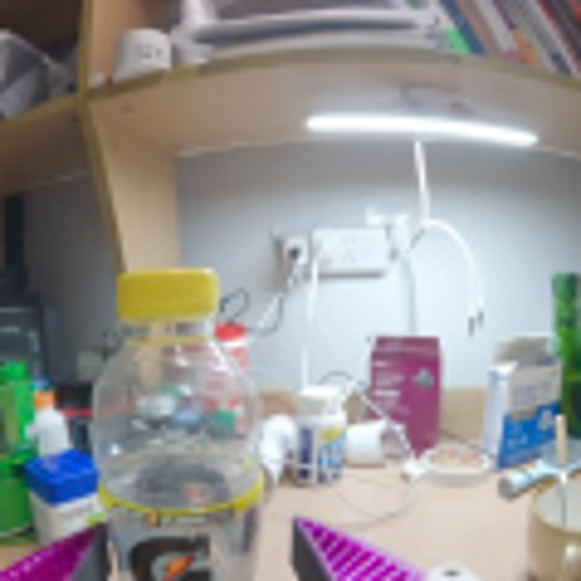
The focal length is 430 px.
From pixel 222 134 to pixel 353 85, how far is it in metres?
0.23

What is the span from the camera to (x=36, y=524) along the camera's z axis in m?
0.30

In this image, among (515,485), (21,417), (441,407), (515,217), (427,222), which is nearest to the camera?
(21,417)

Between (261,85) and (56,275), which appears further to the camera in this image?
(56,275)

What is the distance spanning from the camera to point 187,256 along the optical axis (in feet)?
2.55

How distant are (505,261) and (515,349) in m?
0.32

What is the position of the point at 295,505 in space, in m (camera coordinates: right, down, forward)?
(0.013, 0.231, 0.426)

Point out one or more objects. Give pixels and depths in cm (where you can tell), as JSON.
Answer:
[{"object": "shelves", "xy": [236, 61], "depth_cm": 40.0}, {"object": "desk", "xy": [456, 529], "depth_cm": 34.9}, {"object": "green bottle", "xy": [563, 344]}, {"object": "white cup", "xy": [573, 534]}]

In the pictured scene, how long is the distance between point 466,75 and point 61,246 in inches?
30.95

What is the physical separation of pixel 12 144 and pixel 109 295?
1.243 ft

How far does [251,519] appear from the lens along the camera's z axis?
0.14m

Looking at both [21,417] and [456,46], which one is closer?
[21,417]

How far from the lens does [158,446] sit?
0.412ft

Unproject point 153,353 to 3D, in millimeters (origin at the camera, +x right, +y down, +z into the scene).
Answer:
(-47, 21, 140)

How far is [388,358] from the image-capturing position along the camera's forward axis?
570 mm

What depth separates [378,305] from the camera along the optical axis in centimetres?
76.1

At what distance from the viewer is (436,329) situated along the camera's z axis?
2.480 feet

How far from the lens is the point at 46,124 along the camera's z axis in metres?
0.45
